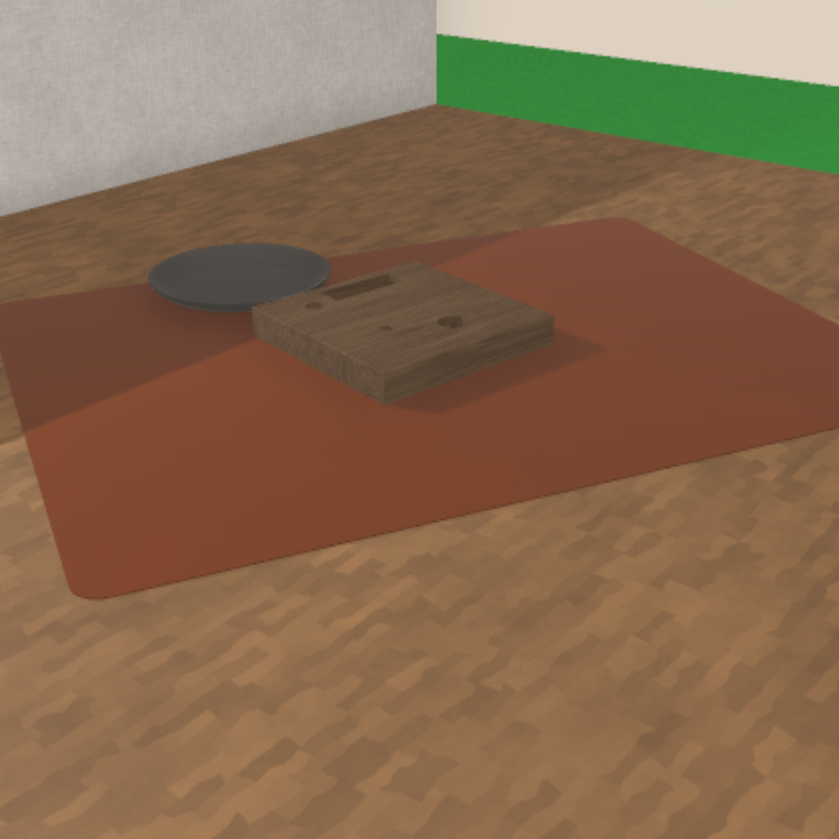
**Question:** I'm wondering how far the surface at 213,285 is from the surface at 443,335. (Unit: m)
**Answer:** Approx. 0.241 m.

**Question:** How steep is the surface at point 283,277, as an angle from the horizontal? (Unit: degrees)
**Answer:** Approx. 1 degree.

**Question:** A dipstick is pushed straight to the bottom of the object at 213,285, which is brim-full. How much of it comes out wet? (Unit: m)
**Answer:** Approx. 0.013 m.

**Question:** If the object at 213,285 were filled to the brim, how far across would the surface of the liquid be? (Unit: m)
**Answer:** Approx. 0.141 m.

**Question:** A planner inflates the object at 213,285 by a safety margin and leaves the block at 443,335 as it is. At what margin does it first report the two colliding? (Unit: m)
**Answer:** Approx. 0.014 m.

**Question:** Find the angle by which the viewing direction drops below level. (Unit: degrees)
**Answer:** Approx. 27 degrees.

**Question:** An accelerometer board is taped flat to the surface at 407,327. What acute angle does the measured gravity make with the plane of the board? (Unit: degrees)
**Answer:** Approx. 90 degrees.

